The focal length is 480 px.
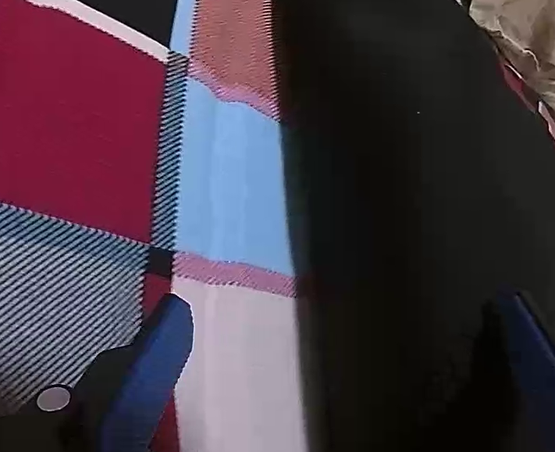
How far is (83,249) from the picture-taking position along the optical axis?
0.352 feet

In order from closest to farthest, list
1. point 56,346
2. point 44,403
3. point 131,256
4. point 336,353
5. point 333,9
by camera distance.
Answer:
point 44,403 → point 56,346 → point 131,256 → point 336,353 → point 333,9

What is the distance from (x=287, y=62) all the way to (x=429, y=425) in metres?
0.141

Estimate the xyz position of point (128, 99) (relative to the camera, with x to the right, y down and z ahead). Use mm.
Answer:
(-42, -34, 126)

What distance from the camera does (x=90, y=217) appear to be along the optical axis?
111mm

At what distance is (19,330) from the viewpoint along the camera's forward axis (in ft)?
0.299

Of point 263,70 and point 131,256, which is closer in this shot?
point 131,256

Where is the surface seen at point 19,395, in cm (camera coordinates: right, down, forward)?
(-5.6, 3.7, 8.7)

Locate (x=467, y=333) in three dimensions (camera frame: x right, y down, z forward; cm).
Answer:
(5.4, 3.2, 13.0)

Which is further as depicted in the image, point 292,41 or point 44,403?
point 292,41

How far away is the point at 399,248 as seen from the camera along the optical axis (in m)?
0.138

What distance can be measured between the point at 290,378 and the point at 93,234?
75 mm

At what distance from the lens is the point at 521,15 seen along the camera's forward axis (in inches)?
17.02

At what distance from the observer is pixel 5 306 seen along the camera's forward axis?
90 millimetres

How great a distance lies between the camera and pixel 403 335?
13.3 cm

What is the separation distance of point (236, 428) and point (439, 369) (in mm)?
60

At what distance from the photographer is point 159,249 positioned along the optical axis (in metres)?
0.124

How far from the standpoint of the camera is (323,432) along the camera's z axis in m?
0.149

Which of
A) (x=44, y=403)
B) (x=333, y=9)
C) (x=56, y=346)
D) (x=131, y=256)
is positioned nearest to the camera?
(x=44, y=403)

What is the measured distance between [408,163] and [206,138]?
6.3cm

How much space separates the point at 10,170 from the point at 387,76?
11.8 centimetres

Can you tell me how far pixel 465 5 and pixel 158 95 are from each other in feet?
1.375

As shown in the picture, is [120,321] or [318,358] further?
[318,358]
